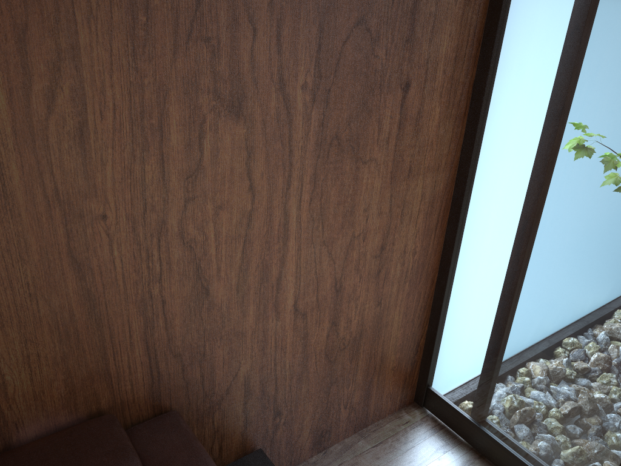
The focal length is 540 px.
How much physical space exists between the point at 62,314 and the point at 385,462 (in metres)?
1.24

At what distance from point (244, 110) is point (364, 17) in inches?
14.9

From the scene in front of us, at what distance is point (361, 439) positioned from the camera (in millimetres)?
1946

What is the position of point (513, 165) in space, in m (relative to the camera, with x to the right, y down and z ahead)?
(0.57, -0.21, 1.58)

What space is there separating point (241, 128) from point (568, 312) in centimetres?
105

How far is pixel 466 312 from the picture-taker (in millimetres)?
1846

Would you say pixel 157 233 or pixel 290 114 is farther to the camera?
pixel 290 114

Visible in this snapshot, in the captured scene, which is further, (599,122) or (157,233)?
(599,122)

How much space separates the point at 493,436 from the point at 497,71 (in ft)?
3.97

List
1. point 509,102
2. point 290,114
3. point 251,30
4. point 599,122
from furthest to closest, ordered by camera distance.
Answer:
point 509,102 > point 599,122 > point 290,114 > point 251,30

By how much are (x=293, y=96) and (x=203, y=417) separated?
884mm

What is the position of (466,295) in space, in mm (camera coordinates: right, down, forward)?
(501, 203, 1828)

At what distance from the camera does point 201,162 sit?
1.16 meters

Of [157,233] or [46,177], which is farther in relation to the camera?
[157,233]

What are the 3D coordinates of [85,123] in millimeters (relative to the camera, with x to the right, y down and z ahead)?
(-430, -207, 990)

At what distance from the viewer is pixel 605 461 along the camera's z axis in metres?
1.54

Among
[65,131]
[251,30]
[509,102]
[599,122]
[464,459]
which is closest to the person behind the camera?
[65,131]

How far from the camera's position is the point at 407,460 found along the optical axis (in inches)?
73.7

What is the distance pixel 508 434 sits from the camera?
1806 millimetres

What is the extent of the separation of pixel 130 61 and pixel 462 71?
965 mm

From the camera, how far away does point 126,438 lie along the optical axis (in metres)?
1.17

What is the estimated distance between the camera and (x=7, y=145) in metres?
0.93

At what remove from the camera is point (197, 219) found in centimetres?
121
